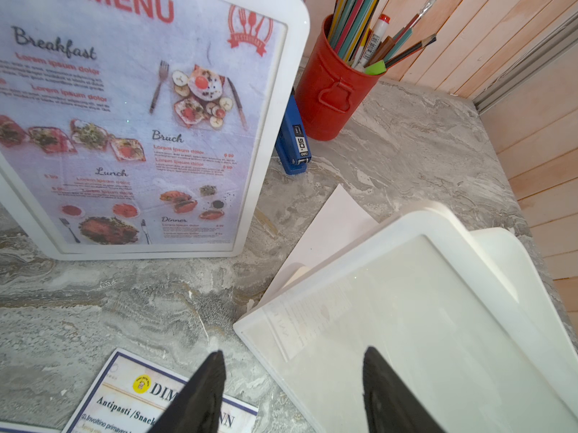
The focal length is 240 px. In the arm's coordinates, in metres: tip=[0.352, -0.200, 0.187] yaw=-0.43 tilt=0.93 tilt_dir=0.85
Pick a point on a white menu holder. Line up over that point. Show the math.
White menu holder: pixel (433, 292)
Going straight down, the gripper lands at: (232, 344)
Error right in the picture ≈ 0.062 m
Error up in the picture ≈ 0.024 m
Picture right, in the arm's axes = (cos(yaw), sin(yaw)) = (cos(-0.43), sin(-0.43)) = (0.909, -0.417)
Picture up, in the arm's axes = (-sin(yaw), cos(yaw)) = (0.417, 0.909)
Move = error right × picture right + error up × picture up = 0.062 × (0.909, -0.417) + 0.024 × (0.417, 0.909) = (0.066, -0.004) m
Target = tip + move = (0.352, -0.200) + (0.066, -0.004) = (0.418, -0.204) m
Length of the move = √(0.066² + (-0.004)²) = 0.066 m
Lined up before moving (within 0.02 m)? 0.066 ≥ 0.02, so no
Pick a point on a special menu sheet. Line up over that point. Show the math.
Special menu sheet: pixel (115, 93)
Going straight down, the gripper lands at: (232, 344)
Error right in the picture ≈ -0.090 m
Error up in the picture ≈ 0.112 m
Picture right, in the arm's axes = (cos(yaw), sin(yaw)) = (cos(-0.43), sin(-0.43)) = (0.909, -0.417)
Picture up, in the arm's axes = (-sin(yaw), cos(yaw)) = (0.417, 0.909)
Move = error right × picture right + error up × picture up = -0.090 × (0.909, -0.417) + 0.112 × (0.417, 0.909) = (-0.035, 0.139) m
Target = tip + move = (0.352, -0.200) + (-0.035, 0.139) = (0.317, -0.061) m
Length of the move = √((-0.035)² + 0.139²) = 0.143 m
Lined up before moving (within 0.02 m)? 0.143 ≥ 0.02, so no
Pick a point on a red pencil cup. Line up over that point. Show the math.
Red pencil cup: pixel (332, 89)
Going straight down, the gripper lands at: (232, 344)
Error right in the picture ≈ 0.081 m
Error up in the picture ≈ 0.262 m
Picture right, in the arm's axes = (cos(yaw), sin(yaw)) = (cos(-0.43), sin(-0.43)) = (0.909, -0.417)
Picture up, in the arm's axes = (-sin(yaw), cos(yaw)) = (0.417, 0.909)
Move = error right × picture right + error up × picture up = 0.081 × (0.909, -0.417) + 0.262 × (0.417, 0.909) = (0.183, 0.204) m
Target = tip + move = (0.352, -0.200) + (0.183, 0.204) = (0.535, 0.004) m
Length of the move = √(0.183² + 0.204²) = 0.274 m
Lined up before moving (within 0.02 m)? 0.274 ≥ 0.02, so no
